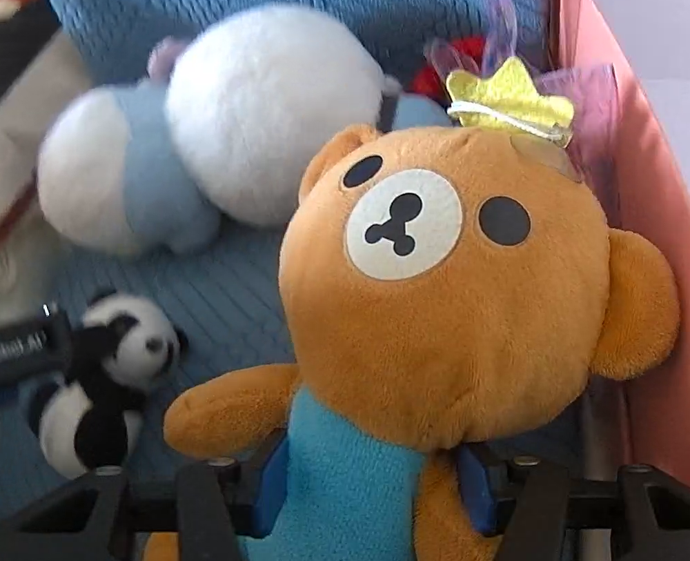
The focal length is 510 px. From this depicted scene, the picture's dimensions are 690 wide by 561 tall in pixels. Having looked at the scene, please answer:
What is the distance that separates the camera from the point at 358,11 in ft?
1.003

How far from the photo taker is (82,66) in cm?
34.6

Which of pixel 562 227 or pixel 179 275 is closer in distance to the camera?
pixel 562 227

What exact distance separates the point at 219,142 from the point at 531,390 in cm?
19.3

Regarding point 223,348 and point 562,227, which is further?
point 223,348

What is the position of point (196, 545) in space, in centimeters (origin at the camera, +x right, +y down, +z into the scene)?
(-2.3, 3.9, 6.7)

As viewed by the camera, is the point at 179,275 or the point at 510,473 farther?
the point at 179,275

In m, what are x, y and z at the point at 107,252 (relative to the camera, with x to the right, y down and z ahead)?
(-0.153, -0.021, 0.309)

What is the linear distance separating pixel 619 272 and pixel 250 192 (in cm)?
19.4

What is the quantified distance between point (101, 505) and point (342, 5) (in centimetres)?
32.1

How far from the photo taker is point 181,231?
0.296 meters

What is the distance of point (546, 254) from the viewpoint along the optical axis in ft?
0.374

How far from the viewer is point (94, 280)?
1.024ft

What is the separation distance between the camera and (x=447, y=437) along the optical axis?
11.1cm

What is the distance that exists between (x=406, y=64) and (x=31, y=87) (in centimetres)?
26.9

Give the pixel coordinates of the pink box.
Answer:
[685,332]

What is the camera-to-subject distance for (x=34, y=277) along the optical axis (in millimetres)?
329

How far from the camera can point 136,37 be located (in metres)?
0.352
